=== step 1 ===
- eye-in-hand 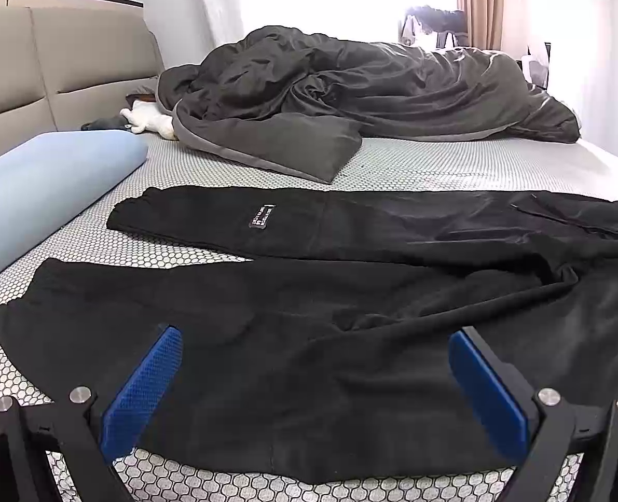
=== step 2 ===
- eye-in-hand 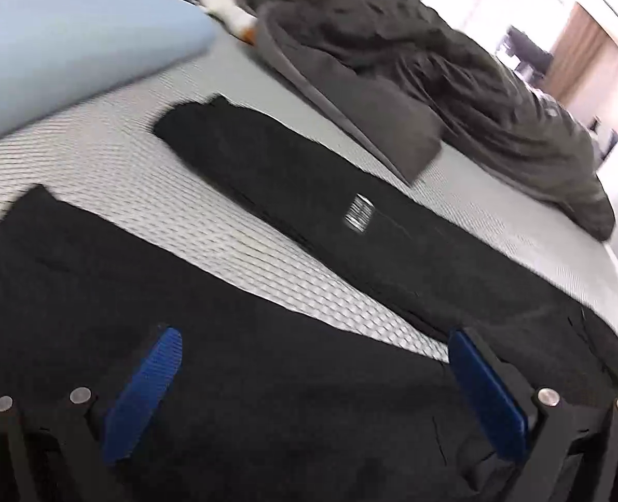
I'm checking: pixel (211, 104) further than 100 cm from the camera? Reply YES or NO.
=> NO.
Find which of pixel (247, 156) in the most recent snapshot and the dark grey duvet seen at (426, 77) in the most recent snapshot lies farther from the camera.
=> The dark grey duvet seen at (426, 77) in the most recent snapshot.
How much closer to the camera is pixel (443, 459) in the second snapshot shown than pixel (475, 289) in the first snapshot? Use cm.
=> 11 cm.
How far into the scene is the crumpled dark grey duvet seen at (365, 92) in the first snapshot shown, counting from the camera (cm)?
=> Approx. 89 cm.
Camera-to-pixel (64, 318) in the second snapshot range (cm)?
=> Approx. 16 cm.
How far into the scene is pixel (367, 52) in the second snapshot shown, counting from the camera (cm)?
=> Approx. 76 cm.
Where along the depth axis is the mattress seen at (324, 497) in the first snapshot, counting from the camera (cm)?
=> Approx. 15 cm.
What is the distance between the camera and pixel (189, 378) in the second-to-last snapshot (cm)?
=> Approx. 23 cm.
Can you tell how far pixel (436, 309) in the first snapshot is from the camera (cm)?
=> Approx. 30 cm.
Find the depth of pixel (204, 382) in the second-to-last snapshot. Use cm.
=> Approx. 22 cm.
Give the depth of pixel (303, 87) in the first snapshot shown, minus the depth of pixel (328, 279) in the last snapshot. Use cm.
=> 59 cm.
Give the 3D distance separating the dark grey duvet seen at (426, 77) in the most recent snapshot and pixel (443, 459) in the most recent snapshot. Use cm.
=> Approx. 88 cm.
